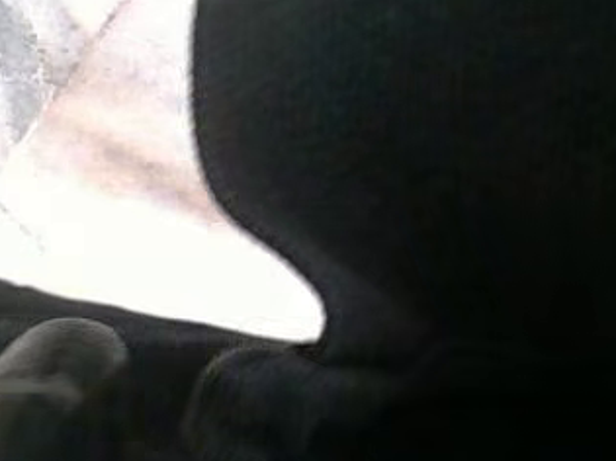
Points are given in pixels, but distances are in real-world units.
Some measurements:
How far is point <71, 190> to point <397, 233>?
Straight line: 70.0 cm.
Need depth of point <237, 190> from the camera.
The depth is 9.6 cm.
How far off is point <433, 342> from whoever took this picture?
It's 9.3 cm away.
